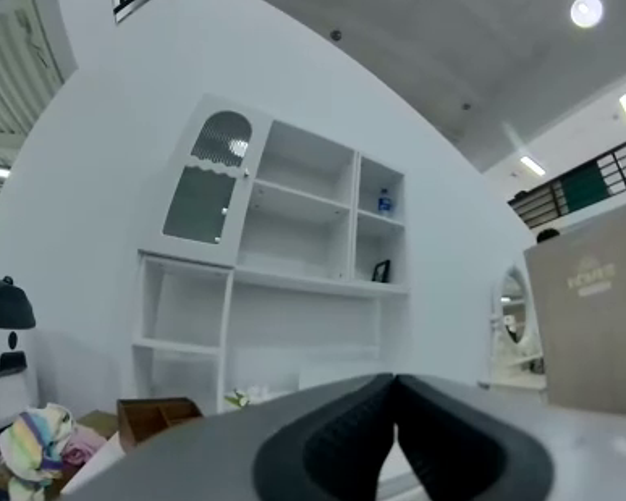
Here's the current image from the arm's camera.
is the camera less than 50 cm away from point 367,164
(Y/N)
N

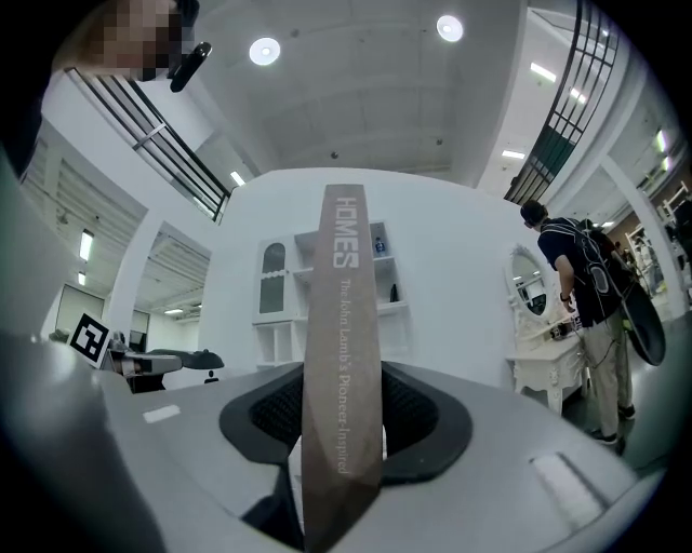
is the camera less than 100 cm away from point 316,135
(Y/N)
N

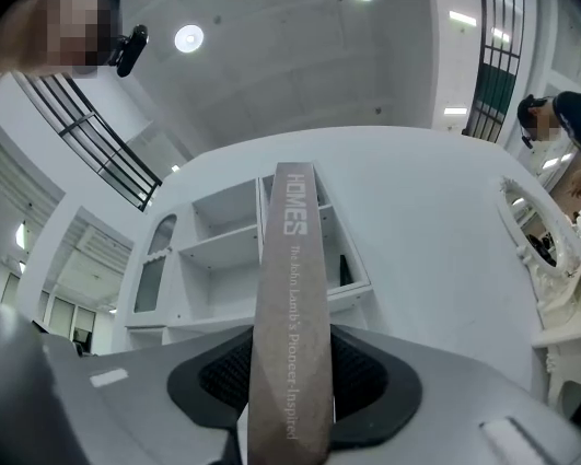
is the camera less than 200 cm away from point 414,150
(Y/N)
Y

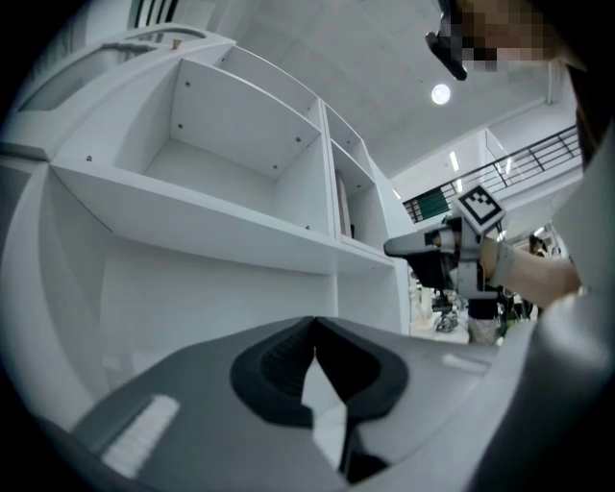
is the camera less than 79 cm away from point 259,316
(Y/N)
Y

